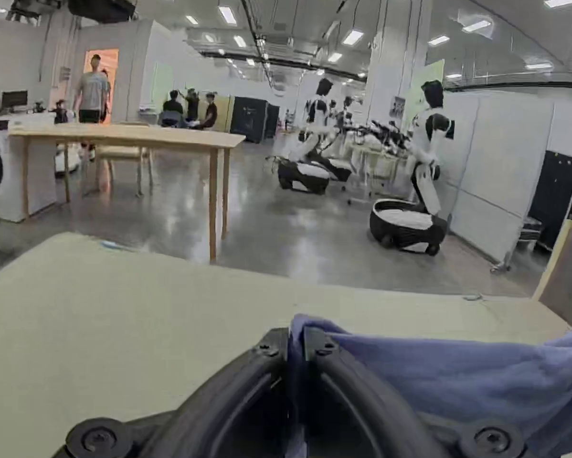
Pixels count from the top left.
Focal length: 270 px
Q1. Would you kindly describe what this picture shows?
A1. A black gripper holds a piece of blue fabric over a pale tabletop, with a wooden table, several black-and-white robots and a few people in the large indoor space beyond.

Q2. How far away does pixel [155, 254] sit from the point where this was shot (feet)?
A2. 2.7ft.

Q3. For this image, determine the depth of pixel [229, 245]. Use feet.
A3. 6.6ft.

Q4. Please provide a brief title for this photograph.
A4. Robotic Gripper Holding Cloth in Workshop

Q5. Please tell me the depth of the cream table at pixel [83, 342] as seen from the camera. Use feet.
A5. 1.4ft.

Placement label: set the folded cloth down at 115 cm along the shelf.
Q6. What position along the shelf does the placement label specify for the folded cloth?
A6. The label specifies a position of 115 cm along the shelf.

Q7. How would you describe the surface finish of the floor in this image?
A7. Smooth, glossy grey

